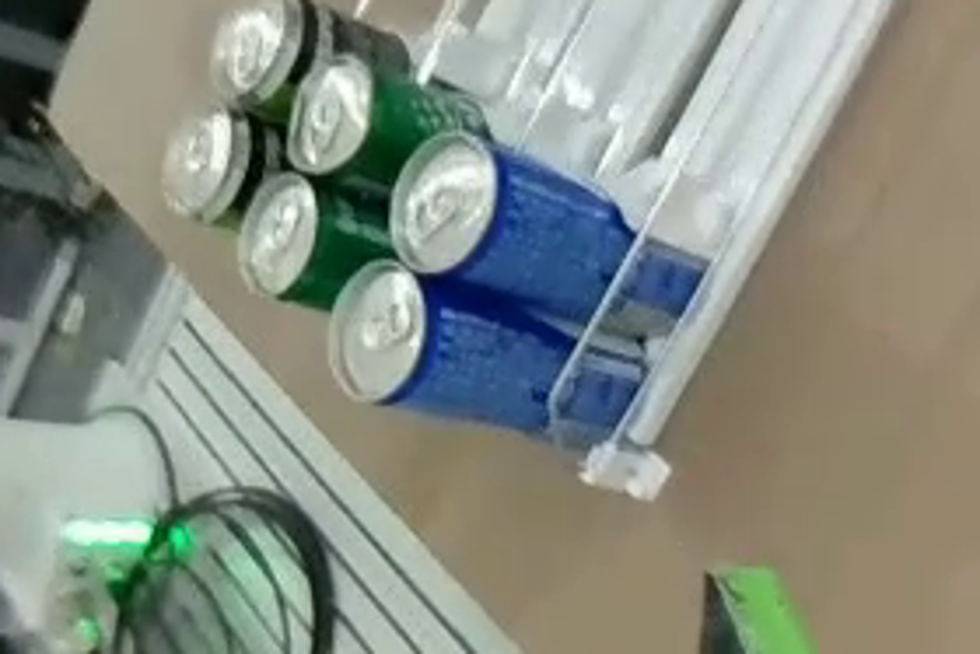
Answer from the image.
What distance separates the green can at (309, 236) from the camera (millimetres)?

498 mm.

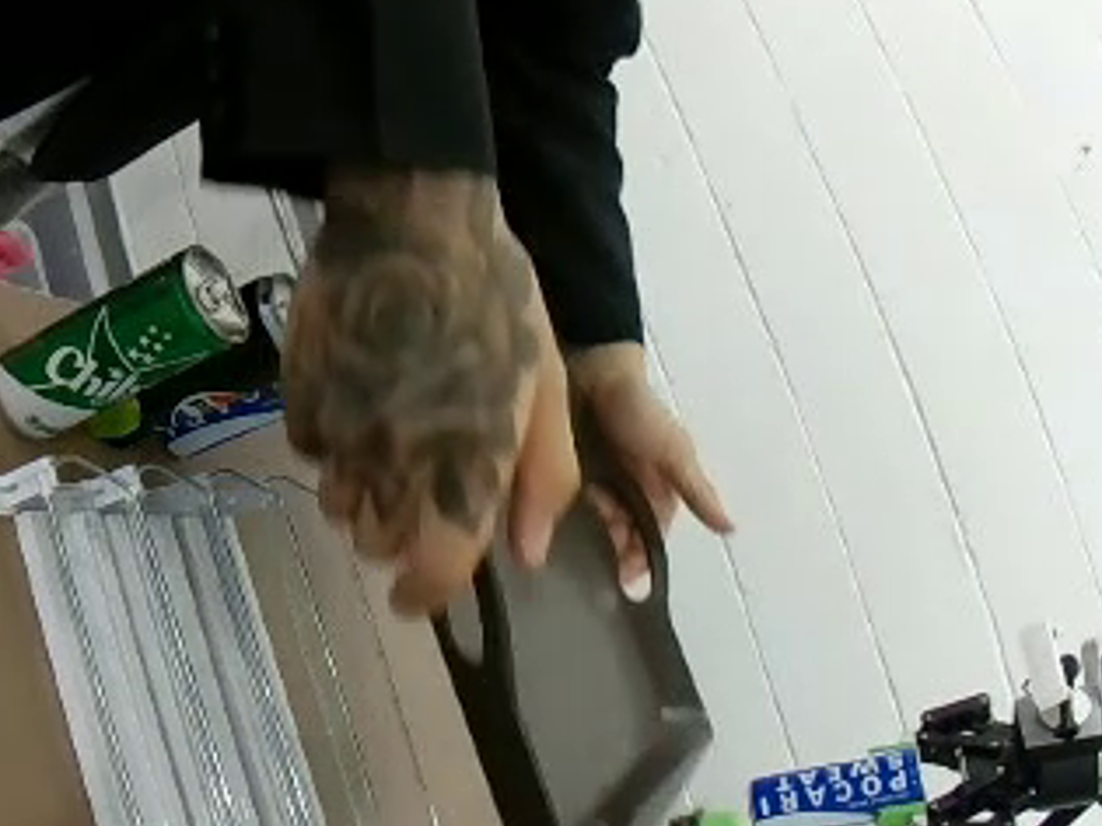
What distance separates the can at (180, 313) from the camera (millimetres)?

581 mm.

